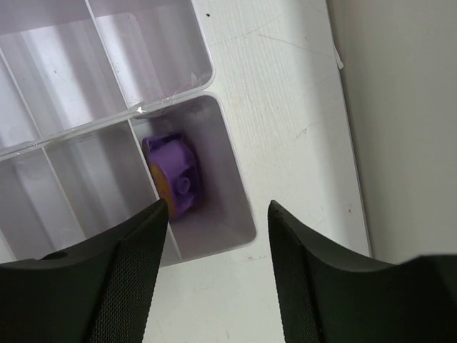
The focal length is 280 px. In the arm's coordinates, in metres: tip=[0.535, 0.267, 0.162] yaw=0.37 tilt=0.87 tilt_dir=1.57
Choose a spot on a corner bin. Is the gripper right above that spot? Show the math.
Corner bin: pixel (228, 171)
Spot straight below the gripper: (184, 189)
Offset right in the image: about 0.017 m
Offset up in the image: about 0.016 m
Image right, in the arm's axes = (cos(yaw), sin(yaw)) = (cos(0.37), sin(0.37)) = (0.932, 0.362)
Image up, in the arm's axes = (-sin(yaw), cos(yaw)) = (-0.362, 0.932)
Move = offset right * image right + offset up * image up = 0.017 * (0.932, 0.362) + 0.016 * (-0.362, 0.932) = (0.010, 0.021) m
Goal = tip + move = (0.535, 0.267) + (0.010, 0.021) = (0.545, 0.288) m
Distance to move = sqrt(0.010^2 + 0.021^2) = 0.023 m
Lined up (within 0.02 m)? 0.023 >= 0.02, so no
